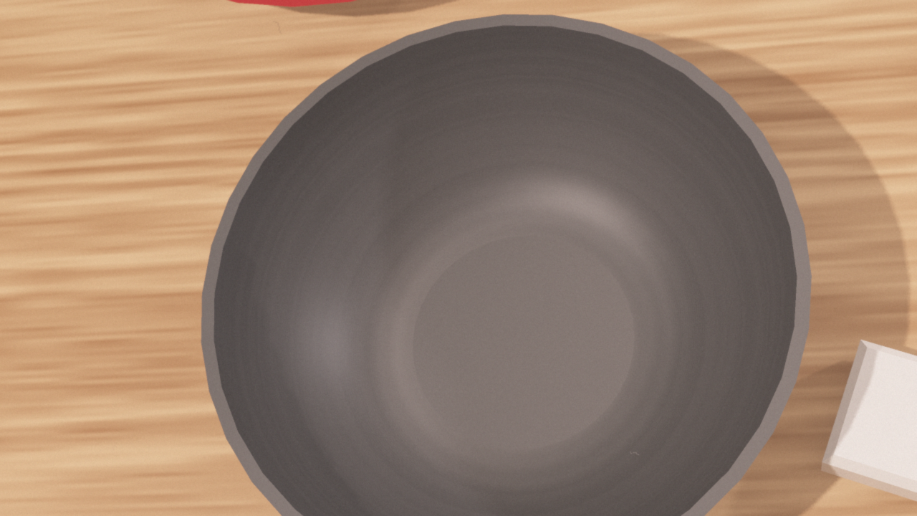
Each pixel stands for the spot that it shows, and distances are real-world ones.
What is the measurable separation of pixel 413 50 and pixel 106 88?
4.20 inches

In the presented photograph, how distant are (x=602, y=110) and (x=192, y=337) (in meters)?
0.119

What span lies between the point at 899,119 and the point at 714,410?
92 mm

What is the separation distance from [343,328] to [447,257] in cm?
3.2

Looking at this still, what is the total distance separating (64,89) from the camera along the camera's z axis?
1.407 ft

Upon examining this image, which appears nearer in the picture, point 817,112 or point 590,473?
point 590,473

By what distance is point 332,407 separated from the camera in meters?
0.365

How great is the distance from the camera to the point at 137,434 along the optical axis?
38.7 cm

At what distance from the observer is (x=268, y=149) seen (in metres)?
0.360

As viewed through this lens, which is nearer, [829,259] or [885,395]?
[885,395]

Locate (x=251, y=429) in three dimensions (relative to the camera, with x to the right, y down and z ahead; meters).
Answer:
(-0.046, 0.038, 0.342)

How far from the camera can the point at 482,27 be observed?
1.185 feet

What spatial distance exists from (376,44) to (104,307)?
10.0 centimetres

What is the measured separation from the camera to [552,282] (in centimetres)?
37.6

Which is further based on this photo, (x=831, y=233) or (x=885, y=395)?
(x=831, y=233)

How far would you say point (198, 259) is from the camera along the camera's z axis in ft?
1.319

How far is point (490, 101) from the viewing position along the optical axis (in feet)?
1.233

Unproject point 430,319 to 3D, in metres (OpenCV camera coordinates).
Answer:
(-0.007, 0.015, 0.379)

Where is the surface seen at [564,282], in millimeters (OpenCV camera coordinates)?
(26, 6, 376)

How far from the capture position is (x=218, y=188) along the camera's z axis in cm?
40.8
